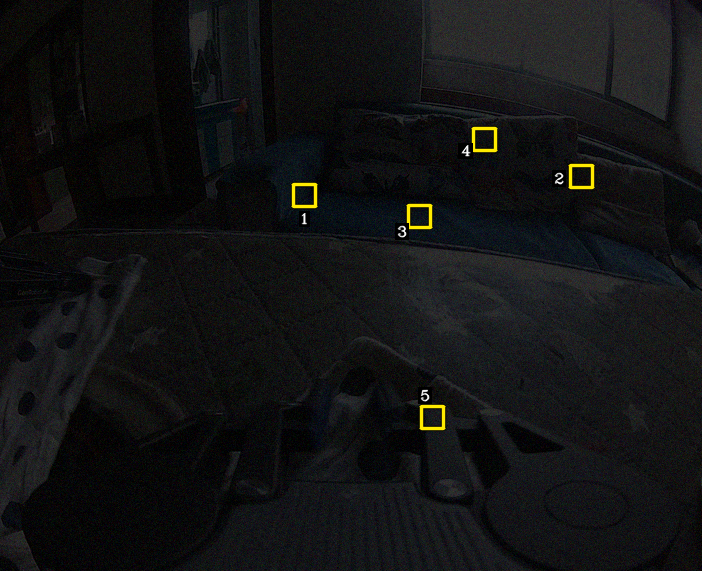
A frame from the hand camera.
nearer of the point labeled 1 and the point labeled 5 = point labeled 5
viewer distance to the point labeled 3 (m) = 1.1
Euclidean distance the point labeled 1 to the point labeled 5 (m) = 1.2
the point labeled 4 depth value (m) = 1.3
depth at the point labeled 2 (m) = 1.2
